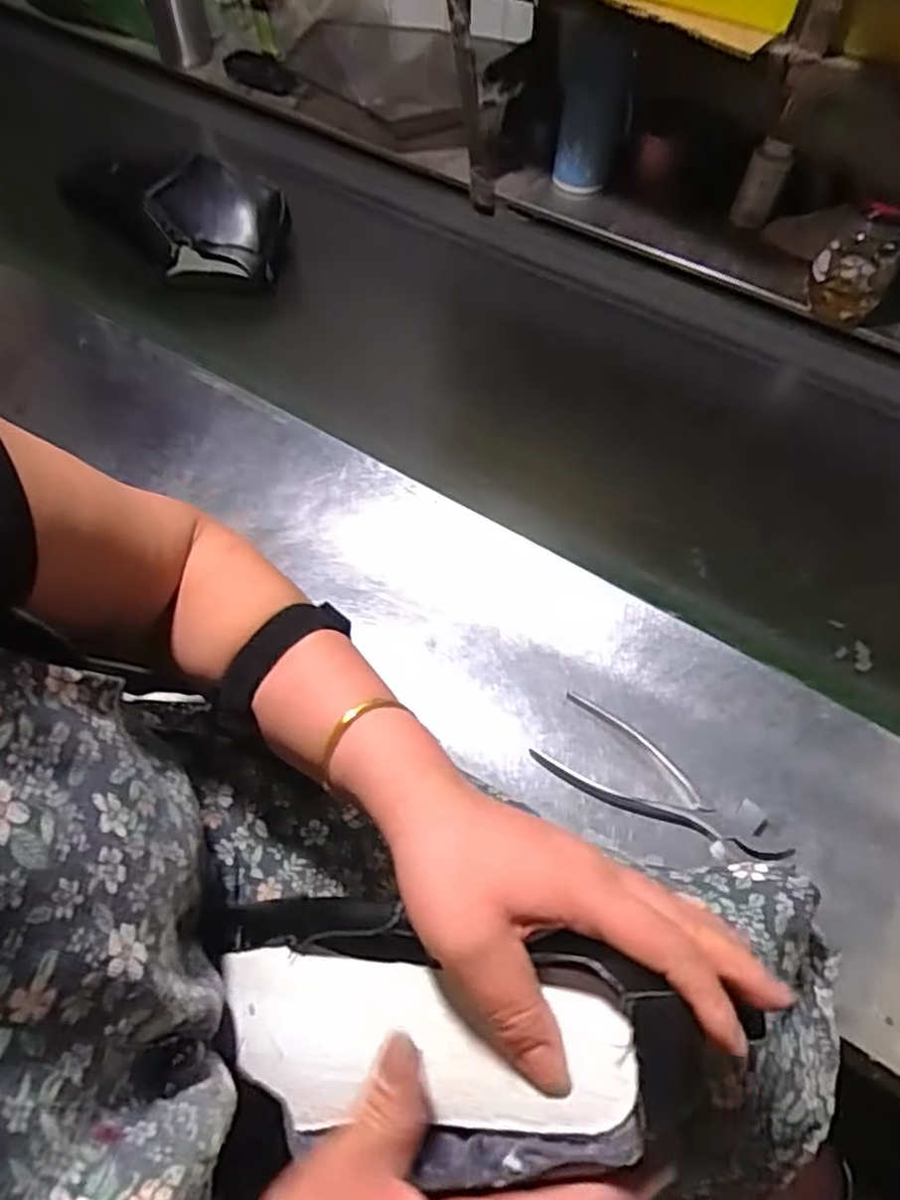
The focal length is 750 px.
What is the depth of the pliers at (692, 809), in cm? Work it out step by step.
Opposite edges: (566, 698), (767, 826)
True size across the line of sight ~ 17.8 cm
Size in the image = sqrt((767 - 566)**2 + (826 - 698)**2) = 238 px
Distance from the camera = focal length * true size / size in the image = 750 * 17.8 / 238 = 56.1 cm
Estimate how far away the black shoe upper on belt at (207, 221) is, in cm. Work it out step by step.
Opposite edges: (142, 212), (289, 212)
True size across the line of sight ~ 17.3 cm
Size in the image = 289 - 142 = 147 px
Distance from the camera = focal length * true size / size in the image = 750 * 17.3 / 147 = 88.3 cm
